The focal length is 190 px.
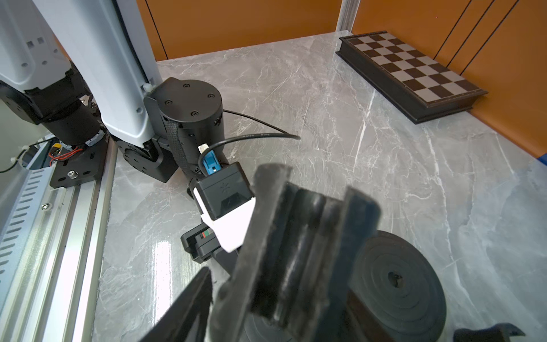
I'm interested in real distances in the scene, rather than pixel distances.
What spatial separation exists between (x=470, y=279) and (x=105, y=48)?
43.2 centimetres

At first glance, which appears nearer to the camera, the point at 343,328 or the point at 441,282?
the point at 343,328

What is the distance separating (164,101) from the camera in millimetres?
175

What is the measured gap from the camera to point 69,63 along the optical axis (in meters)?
0.255

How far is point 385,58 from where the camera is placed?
0.469 meters

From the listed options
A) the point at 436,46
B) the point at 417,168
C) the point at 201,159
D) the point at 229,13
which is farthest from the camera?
the point at 229,13

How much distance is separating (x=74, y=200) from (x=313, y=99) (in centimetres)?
46.6

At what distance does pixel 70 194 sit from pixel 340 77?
0.584 metres

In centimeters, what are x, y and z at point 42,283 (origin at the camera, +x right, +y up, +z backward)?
(-26.7, -12.9, -22.7)

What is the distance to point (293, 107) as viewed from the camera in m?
0.421

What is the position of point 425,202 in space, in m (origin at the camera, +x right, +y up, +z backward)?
(0.239, -0.050, -0.289)

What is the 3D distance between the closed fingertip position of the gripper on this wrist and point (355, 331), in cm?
4.6

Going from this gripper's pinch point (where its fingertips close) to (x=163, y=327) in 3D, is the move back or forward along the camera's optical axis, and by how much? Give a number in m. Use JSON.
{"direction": "back", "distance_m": 0.039}

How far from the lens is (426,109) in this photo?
0.369m

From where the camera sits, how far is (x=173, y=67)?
52.0 centimetres

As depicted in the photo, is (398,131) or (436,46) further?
(436,46)

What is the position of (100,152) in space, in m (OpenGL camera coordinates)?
(-0.292, 0.024, -0.334)

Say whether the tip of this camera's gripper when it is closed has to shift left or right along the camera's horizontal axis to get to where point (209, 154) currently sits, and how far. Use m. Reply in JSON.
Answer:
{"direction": "left", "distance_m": 0.061}

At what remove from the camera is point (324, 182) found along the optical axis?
309mm

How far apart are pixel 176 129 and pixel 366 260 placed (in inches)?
9.55

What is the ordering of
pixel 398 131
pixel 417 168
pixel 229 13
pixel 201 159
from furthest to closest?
1. pixel 229 13
2. pixel 398 131
3. pixel 417 168
4. pixel 201 159

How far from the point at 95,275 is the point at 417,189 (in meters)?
0.461

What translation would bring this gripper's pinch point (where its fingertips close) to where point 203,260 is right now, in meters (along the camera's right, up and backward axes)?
(-0.061, -0.031, -0.086)

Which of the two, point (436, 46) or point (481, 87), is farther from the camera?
point (436, 46)

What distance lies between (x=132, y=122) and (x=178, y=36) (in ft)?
1.616

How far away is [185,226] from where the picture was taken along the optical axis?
26.8 centimetres

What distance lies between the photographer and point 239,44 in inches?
24.52
